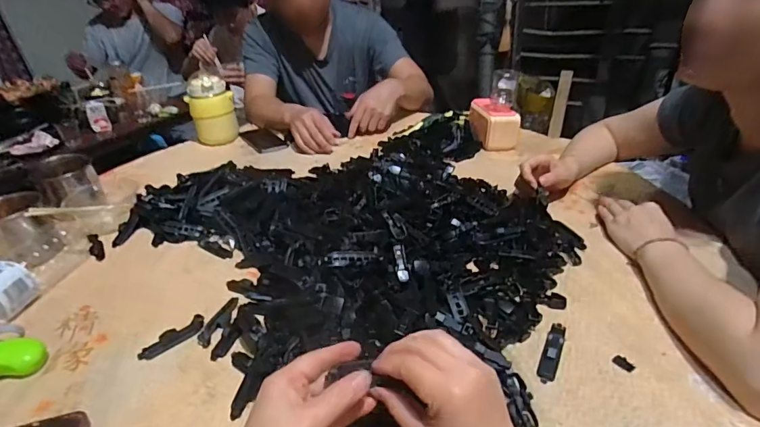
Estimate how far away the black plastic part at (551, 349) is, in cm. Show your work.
Edge pixels: (559, 323), (543, 383)
Physical size: about 6.5 cm
Size in the image = sqrt((559 - 543)^2 + (383 - 323)^2) = 62 px
Focal length: about 440 px
Depth = focal length * physical size / size in the image = 440 * 6.5 / 62 = 46.1 cm
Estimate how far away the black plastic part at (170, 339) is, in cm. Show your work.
Edge pixels: (137, 357), (204, 319)
Physical size: about 8.9 cm
Size in the image = sqrt((204 - 137)^2 + (357 - 319)^2) = 77 px
Depth = focal length * physical size / size in the image = 440 * 8.9 / 77 = 50.9 cm
